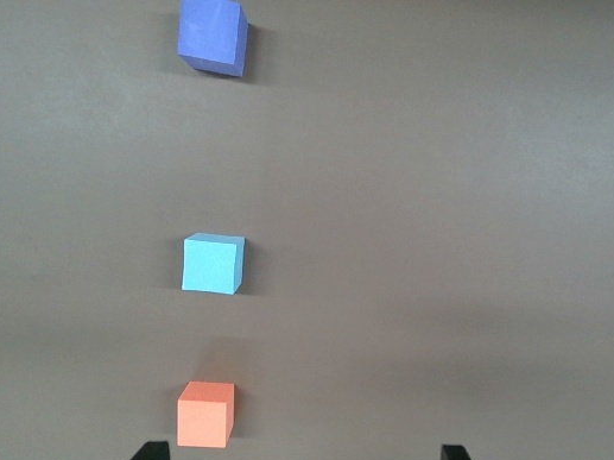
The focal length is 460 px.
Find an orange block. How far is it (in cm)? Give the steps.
Location: (207, 403)
Edge pixels: (204, 445), (207, 381)
Size in pixels = √((207 - 204)² + (445 - 381)²) = 64 px
Actual size ≈ 8.2 cm
Distance from the camera = focal length × actual size / size in pixels = 460 × 8.2 / 64 = 58.9 cm
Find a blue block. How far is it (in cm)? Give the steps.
Location: (211, 24)
Edge pixels: (178, 34), (246, 39)
Size in pixels = √((246 - 178)² + (39 - 34)²) = 68 px
Actual size ≈ 7.0 cm
Distance from the camera = focal length × actual size / size in pixels = 460 × 7.0 / 68 = 47.4 cm
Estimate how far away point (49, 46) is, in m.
0.521
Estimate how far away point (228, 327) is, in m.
0.609
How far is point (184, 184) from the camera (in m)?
0.565
